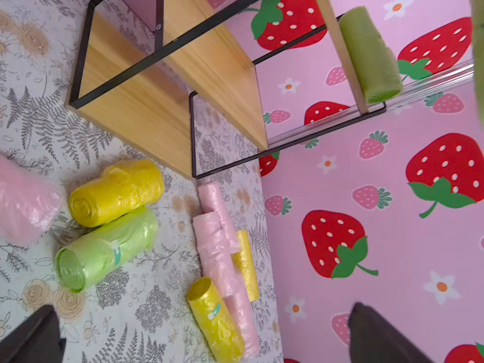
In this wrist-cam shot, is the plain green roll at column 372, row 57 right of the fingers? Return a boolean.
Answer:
True
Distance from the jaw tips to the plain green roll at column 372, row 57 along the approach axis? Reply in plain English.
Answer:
Counting only the direction the gripper points, the plain green roll at column 372, row 57 is ahead of the jaw tips by 364 millimeters.
